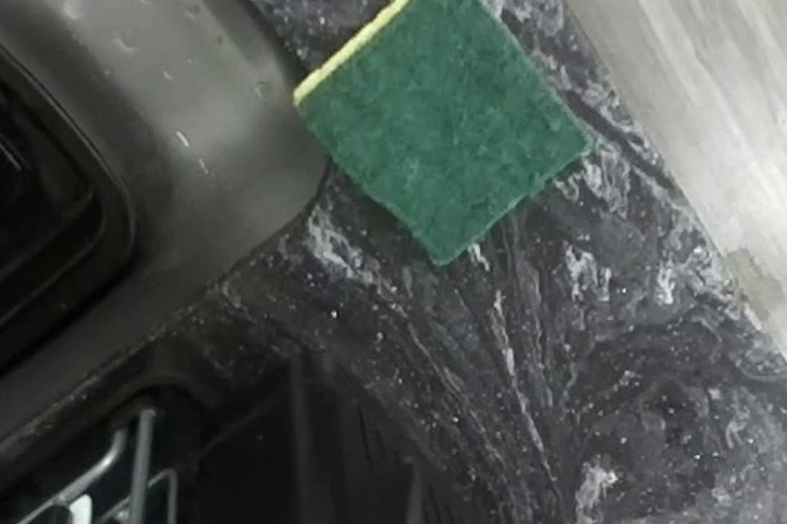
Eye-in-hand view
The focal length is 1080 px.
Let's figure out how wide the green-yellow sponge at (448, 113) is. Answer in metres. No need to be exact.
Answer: 0.07
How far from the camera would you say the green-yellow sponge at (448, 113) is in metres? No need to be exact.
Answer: 0.36
